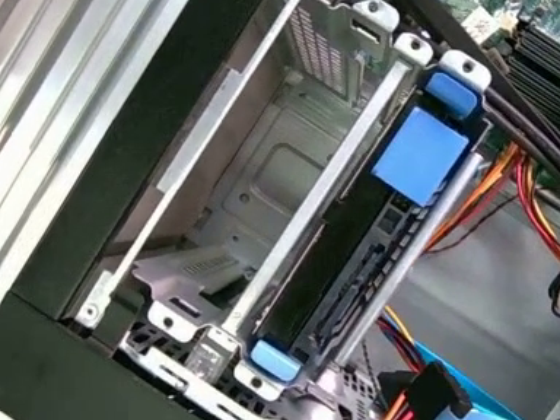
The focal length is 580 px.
Query: From this vantage point, how far off is the blue-tabbed drive carrier at pixel (359, 238)? Report lengths in inches. Leave out the unit.
Result: 7.6
Query: What's the 3D distance the open computer case at pixel (127, 309) to the slatted table at pixel (40, 78)? Report lengths in inches. Leave out the unit.
Result: 9.4
Query: Quick one: depth of the open computer case at pixel (127, 309)? Report lengths in inches. Leave out the unit.
Result: 7.4
Query: What distance is there between the surface at (527, 263) and the blue-tabbed drive carrier at pixel (359, 238)? Report lengths in inches. Leave out the unit.
Result: 7.5
Query: Work out how far the slatted table at pixel (40, 78) is from the camera's viewpoint. Report lengths in inches. Leave out the unit.
Result: 14.6
Query: Does the gap between the lens and the surface at (26, 234) exceed 10 inches? True or false?
Result: True
Query: The surface at (45, 18) to the surface at (273, 411), how far? Report lengths in inches. Leave out the unit.
Result: 11.3
Query: Estimate how far the surface at (484, 75) lies from the surface at (26, 234) in the physical scene. Report lengths in inches. Leave out the unit.
Result: 11.8
